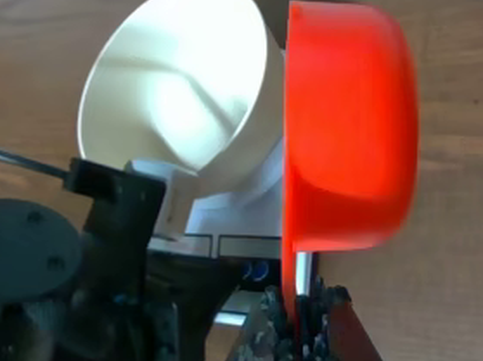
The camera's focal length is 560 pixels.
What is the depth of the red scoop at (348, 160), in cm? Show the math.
True size ≈ 2.3 cm
Opposite edges: (285, 160), (417, 162)
Size in pixels = sqrt((417 - 285)^2 + (162 - 160)^2) = 132 px
Depth = focal length * true size / size in pixels = 560 * 2.3 / 132 = 9.8 cm
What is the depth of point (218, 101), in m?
0.45
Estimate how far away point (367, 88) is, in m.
0.09
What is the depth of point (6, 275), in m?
0.21
